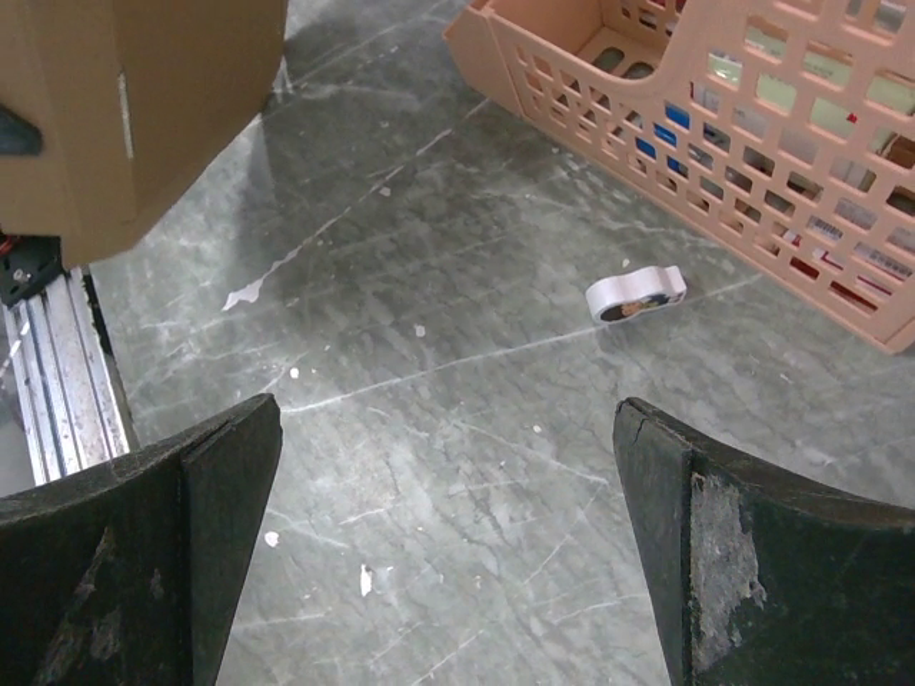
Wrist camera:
- Could you estimate how far the cardboard located at (135, 89) is from the fingertips of the gripper? Reply in plain English.
- It's 23.9 centimetres.
